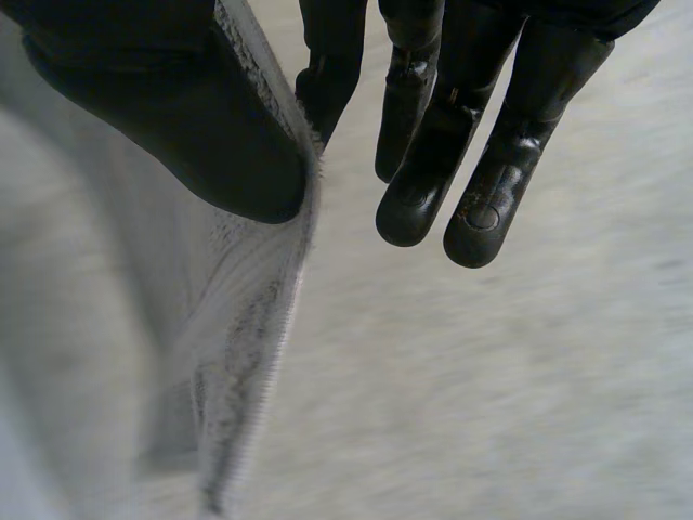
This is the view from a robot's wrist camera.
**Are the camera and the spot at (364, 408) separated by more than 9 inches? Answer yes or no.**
yes

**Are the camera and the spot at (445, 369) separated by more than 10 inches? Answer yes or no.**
yes

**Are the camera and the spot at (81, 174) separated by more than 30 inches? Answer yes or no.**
no

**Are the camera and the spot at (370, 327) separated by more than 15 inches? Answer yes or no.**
yes

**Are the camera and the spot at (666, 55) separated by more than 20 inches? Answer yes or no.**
yes

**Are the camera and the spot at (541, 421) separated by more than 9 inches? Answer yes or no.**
yes

